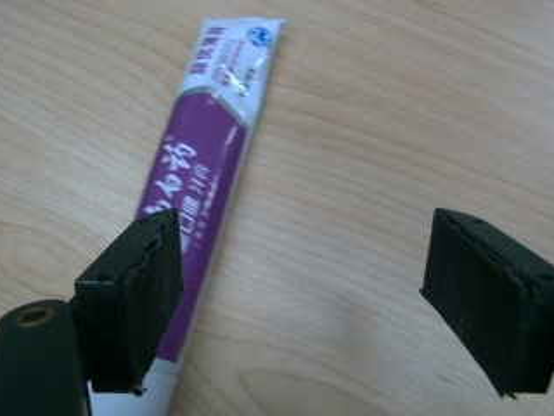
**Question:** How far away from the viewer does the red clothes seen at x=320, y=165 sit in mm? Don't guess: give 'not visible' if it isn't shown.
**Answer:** not visible

